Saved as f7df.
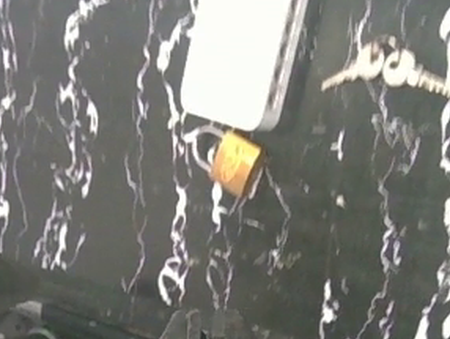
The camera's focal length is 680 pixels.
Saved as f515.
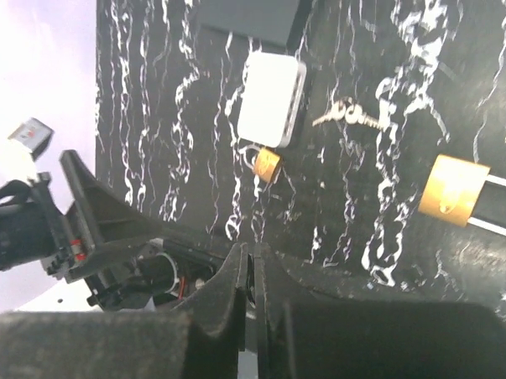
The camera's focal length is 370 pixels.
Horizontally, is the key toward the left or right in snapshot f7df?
right
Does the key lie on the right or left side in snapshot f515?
right
